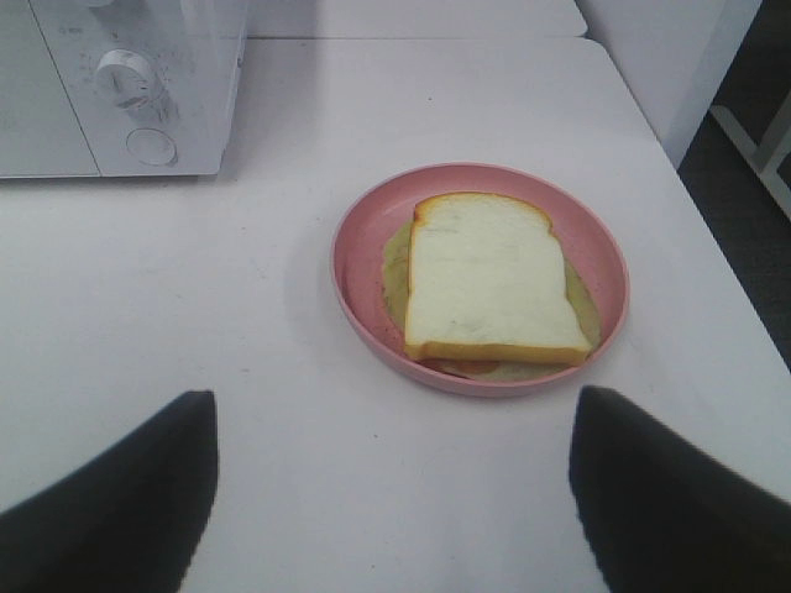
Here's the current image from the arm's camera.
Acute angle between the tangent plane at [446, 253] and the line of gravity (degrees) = 89
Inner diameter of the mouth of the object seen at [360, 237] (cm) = 20
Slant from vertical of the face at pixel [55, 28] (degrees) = 1
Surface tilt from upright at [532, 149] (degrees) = 90
